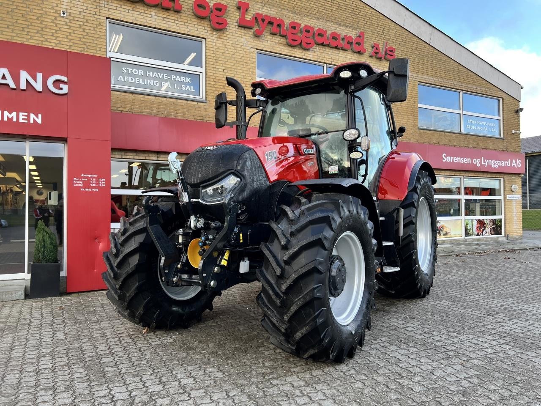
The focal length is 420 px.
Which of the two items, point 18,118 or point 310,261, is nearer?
point 310,261

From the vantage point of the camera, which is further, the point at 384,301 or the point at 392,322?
the point at 384,301

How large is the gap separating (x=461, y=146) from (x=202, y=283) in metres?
12.5

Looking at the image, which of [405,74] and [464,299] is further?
[464,299]

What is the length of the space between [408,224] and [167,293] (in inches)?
118

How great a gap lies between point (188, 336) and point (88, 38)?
6.34 metres

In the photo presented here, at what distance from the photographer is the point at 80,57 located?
21.8 feet

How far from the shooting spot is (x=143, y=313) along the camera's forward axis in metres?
4.12

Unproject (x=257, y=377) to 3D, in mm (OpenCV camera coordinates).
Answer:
(-102, 1335, 3172)

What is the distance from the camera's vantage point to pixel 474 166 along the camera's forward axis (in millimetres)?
13727

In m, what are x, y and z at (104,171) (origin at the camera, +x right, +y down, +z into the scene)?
(-2.74, -0.52, 6.86)

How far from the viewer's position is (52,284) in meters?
6.36

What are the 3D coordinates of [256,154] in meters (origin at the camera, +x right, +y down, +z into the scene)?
(-0.12, -0.43, 3.71)

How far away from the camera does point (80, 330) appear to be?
4.54m

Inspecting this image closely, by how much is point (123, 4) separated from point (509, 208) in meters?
14.0

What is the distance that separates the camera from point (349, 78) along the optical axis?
4.33m

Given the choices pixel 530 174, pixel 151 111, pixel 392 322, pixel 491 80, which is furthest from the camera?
pixel 530 174

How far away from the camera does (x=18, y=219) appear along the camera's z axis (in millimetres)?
6867

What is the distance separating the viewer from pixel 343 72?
427 centimetres

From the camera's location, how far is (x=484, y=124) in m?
14.5

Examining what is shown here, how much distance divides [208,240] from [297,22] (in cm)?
840

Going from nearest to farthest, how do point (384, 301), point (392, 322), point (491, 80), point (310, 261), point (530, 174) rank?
1. point (310, 261)
2. point (392, 322)
3. point (384, 301)
4. point (491, 80)
5. point (530, 174)

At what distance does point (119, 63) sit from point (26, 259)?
4.12 meters
